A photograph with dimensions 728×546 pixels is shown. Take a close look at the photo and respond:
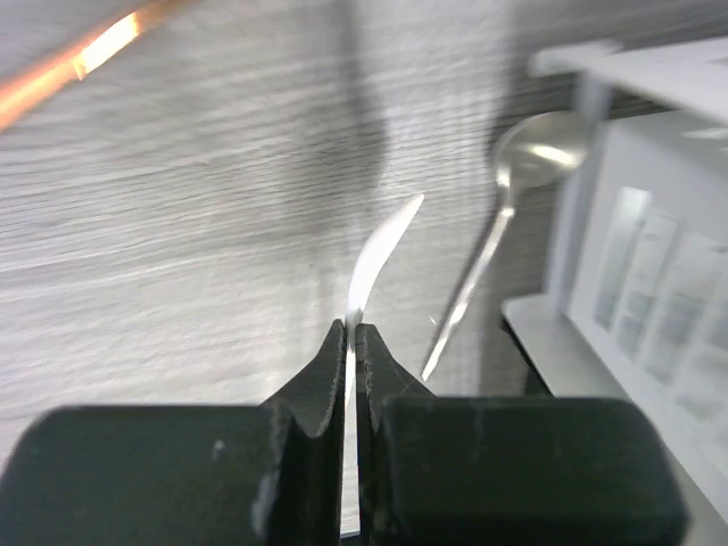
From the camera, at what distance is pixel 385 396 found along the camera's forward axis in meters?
0.09

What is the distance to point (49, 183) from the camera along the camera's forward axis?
0.14 meters

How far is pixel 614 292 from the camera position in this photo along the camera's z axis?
13.5 centimetres

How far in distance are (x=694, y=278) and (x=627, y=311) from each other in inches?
1.17

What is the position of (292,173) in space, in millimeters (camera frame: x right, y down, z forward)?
(-24, -34, 148)

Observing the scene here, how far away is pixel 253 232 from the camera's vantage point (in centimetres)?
15.8

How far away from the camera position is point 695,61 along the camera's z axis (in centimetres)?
11.1

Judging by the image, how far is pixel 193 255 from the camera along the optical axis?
0.16 meters

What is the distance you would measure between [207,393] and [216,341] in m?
0.03

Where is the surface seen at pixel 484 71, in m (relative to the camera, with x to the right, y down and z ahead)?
(0.037, -0.064, 0.138)

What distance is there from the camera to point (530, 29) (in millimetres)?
133

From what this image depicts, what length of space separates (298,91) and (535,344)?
129 mm

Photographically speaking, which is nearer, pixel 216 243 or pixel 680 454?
pixel 680 454

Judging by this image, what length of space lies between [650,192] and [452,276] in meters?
0.08

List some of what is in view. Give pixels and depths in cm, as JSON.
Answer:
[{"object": "metal spoon", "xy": [501, 222], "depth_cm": 17.1}, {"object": "caddy", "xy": [637, 284], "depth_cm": 12.3}]

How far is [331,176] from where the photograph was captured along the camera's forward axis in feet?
0.49

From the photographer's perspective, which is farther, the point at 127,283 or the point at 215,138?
the point at 127,283

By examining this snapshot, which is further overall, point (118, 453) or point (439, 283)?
point (439, 283)
